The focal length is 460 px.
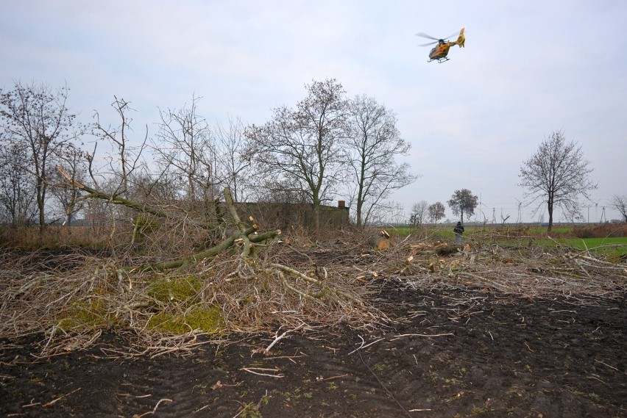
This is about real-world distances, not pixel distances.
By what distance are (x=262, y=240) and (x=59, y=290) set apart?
2986 mm

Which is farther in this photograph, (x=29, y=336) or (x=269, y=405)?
(x=29, y=336)

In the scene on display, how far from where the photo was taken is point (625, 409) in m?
2.90

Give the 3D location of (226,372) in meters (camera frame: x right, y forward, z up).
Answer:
(-0.68, 3.56, -1.28)

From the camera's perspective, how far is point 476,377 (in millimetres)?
3443

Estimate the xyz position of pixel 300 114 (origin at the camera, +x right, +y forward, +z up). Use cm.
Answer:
(-72, 2531, 527)

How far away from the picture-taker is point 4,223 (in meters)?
17.9

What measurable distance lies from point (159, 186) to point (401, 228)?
7.66 m

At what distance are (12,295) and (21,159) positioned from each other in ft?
49.0

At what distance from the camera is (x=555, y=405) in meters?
2.96

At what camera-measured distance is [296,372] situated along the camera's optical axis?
141 inches

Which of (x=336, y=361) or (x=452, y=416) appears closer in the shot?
(x=452, y=416)

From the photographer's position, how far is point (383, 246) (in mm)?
11562

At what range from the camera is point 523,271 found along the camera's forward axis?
336 inches

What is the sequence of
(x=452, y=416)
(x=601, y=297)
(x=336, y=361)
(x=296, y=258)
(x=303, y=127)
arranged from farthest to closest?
(x=303, y=127)
(x=296, y=258)
(x=601, y=297)
(x=336, y=361)
(x=452, y=416)

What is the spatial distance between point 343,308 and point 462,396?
2399 millimetres

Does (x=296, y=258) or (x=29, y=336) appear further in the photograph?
(x=296, y=258)

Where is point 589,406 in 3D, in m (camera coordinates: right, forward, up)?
(1.77, 2.92, -1.27)

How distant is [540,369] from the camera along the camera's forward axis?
143 inches

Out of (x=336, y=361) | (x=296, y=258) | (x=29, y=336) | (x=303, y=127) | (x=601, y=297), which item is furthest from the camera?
(x=303, y=127)

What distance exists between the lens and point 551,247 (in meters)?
10.3

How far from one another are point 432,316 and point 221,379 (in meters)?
2.90

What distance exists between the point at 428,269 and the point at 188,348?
5716 mm
